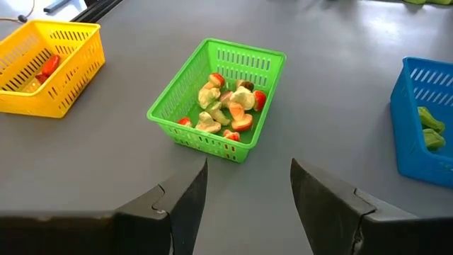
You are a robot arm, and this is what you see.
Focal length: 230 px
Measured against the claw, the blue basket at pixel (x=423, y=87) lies right.
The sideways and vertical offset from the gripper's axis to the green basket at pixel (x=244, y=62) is 1 cm right and 4 cm up.
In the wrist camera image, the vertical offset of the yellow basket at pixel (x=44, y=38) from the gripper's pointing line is 7 cm up.
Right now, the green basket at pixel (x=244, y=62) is 23 cm from the gripper tips.
